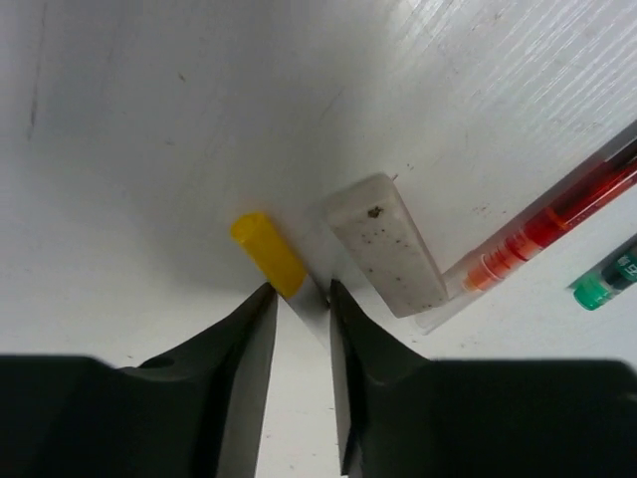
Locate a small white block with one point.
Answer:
(383,244)

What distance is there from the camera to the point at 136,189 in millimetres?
117

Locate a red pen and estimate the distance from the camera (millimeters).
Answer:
(557,214), 115 millimeters

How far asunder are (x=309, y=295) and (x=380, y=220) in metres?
0.05

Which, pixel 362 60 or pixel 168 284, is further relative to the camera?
pixel 168 284

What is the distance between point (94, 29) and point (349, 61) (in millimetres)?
57

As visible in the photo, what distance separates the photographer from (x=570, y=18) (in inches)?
3.26

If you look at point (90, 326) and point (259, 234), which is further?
point (90, 326)

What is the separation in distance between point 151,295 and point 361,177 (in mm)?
97

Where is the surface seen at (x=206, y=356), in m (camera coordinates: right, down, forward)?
(-0.022, 0.022, 0.078)

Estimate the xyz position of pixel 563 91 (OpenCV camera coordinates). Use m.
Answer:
(0.060, -0.037, 0.094)

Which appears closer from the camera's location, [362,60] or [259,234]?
[362,60]

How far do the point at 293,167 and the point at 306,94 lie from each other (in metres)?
0.02

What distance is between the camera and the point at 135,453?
44 millimetres

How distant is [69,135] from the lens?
104 millimetres

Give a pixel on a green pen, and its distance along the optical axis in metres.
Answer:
(607, 279), 0.136 metres

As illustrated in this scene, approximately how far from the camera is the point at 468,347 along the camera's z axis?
0.18 meters

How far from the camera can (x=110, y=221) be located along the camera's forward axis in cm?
12.6

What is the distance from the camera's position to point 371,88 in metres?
0.09

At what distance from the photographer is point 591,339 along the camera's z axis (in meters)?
0.17
